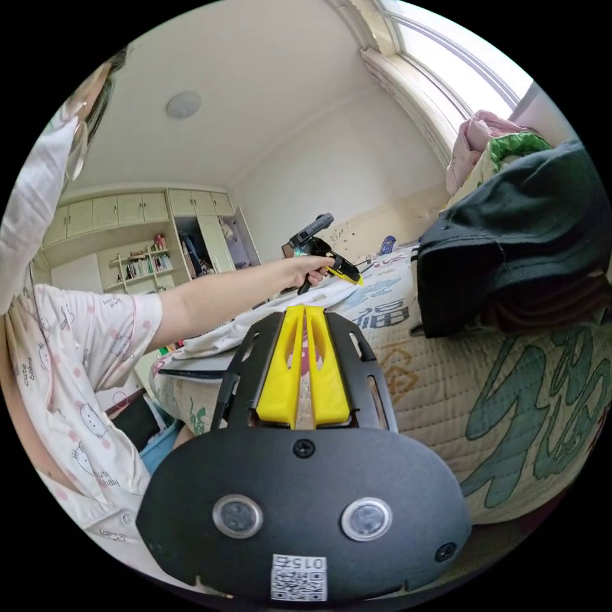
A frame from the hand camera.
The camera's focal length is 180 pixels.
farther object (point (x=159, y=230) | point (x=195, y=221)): Point (x=195, y=221).
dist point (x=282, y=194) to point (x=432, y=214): 9.9 ft.
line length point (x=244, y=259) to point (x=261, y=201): 5.0 ft.
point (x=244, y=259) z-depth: 14.5 ft.
